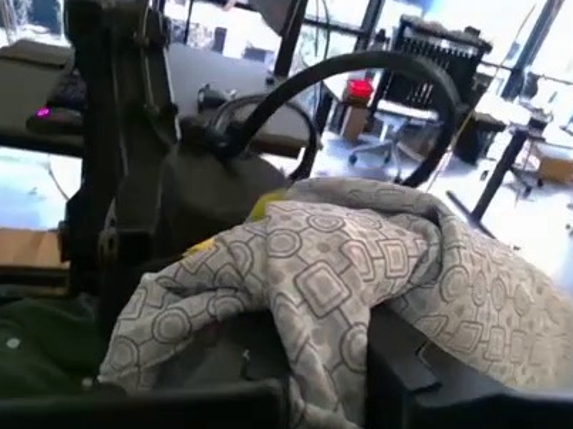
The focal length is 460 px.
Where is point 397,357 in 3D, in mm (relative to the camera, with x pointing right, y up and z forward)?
(17, -21, 69)

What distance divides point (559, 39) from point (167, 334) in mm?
4772

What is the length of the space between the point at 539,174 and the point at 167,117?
4.81 m

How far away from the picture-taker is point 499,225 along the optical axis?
346.0 centimetres

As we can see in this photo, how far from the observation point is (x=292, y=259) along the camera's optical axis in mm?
91

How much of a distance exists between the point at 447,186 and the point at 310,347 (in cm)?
403.3

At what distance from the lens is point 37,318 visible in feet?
1.82

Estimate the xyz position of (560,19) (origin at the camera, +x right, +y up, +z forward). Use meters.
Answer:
(2.273, 1.620, 3.845)

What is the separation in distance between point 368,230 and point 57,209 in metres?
2.37

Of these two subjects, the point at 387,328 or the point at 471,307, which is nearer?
the point at 387,328

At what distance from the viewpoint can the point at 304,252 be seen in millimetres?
92

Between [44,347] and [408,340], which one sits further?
[44,347]

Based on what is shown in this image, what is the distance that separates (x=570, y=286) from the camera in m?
2.91

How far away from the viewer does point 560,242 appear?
344.2 cm

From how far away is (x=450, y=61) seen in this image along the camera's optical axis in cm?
235.3

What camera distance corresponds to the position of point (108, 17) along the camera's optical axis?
34.1 cm

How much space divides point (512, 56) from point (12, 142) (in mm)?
4069

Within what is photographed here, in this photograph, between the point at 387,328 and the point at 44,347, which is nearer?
the point at 387,328

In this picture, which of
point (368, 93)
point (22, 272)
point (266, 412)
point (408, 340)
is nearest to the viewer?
point (266, 412)

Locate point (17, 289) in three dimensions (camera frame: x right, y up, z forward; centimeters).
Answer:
(-36.8, -10.2, 62.0)

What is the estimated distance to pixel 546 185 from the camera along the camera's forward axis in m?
4.47

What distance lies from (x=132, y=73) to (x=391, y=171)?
11.247 feet

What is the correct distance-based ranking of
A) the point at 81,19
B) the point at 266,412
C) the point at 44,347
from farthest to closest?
the point at 44,347 > the point at 81,19 > the point at 266,412
